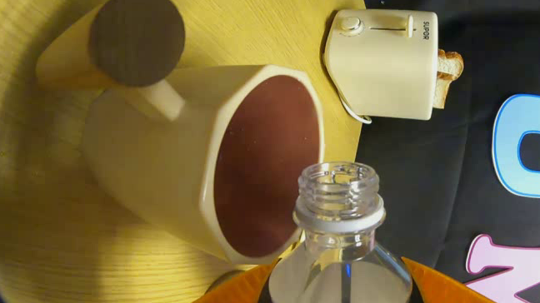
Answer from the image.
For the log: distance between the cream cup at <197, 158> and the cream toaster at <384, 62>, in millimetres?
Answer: The distance is about 322 mm.
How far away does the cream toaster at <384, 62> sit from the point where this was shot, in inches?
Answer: 12.4 in from the camera.
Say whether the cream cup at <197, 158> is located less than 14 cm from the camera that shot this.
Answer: yes
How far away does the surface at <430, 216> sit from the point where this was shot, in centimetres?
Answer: Close to 50.6 cm.
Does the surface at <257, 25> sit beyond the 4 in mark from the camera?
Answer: yes
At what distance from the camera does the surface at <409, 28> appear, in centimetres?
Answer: Its depth is about 28.9 cm.
